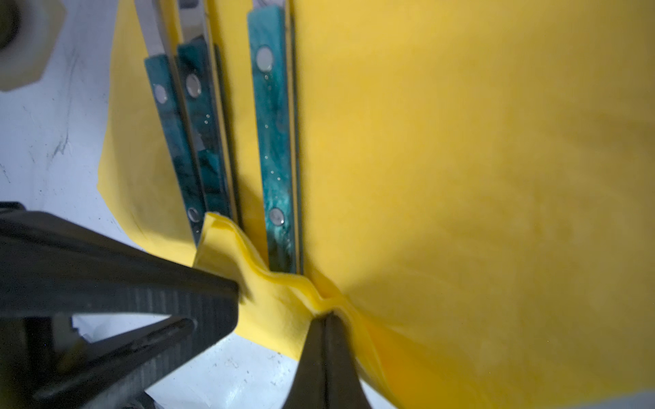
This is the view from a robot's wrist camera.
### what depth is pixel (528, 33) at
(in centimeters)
4.6

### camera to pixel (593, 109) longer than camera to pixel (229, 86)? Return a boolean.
False

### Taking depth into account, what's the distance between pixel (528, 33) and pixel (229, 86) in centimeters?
8.3

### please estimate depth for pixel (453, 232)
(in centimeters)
6.2

